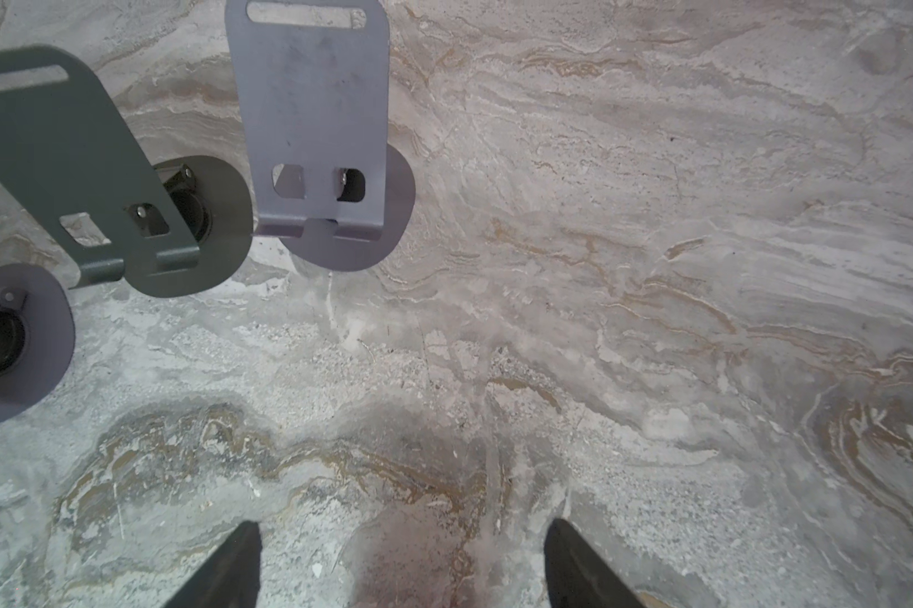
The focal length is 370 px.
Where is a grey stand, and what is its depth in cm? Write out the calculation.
Pixel: (335, 182)
Endpoints: (246, 142), (387, 120)
Apparent size = √((387 - 246)² + (142 - 120)²) = 143 px
Actual size ≈ 5.9 cm
Distance = focal length · actual size / apparent size = 370 · 5.9 / 143 = 15.3 cm
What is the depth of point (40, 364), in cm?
20.9
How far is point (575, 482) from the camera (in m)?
0.191
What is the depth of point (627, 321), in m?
0.206
